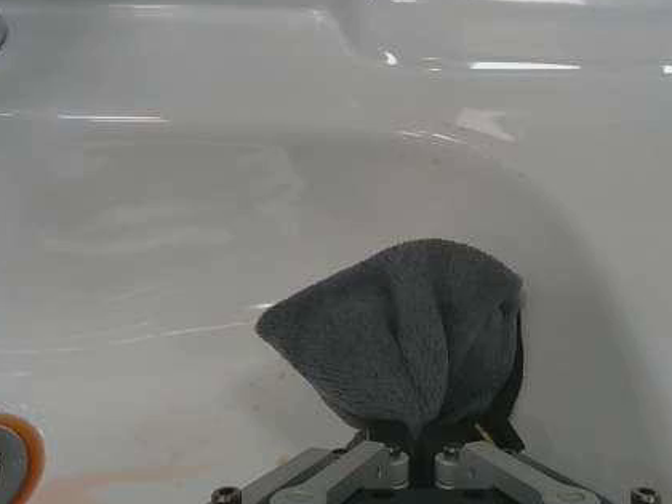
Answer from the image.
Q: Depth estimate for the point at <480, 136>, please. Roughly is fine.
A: Approx. 25 centimetres
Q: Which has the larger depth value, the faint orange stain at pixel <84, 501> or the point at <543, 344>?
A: The faint orange stain at pixel <84, 501>
